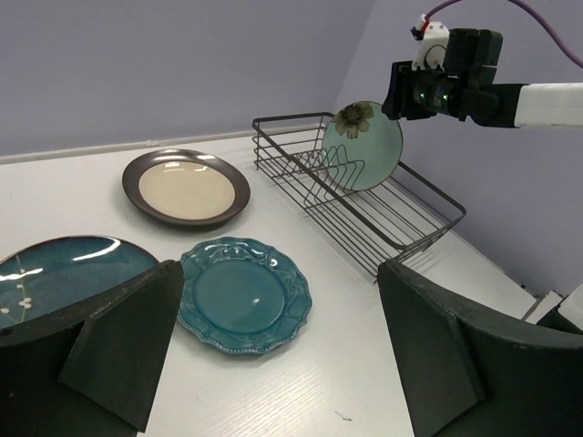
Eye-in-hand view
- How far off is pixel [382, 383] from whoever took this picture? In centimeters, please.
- about 48.1 cm
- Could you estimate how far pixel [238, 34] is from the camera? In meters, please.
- about 0.731 m
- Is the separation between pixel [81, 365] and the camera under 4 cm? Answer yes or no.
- no
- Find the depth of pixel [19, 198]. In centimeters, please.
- about 53.7 cm
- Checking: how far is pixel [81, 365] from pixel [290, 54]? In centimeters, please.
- about 88.8 cm
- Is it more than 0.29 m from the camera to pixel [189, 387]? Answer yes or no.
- yes
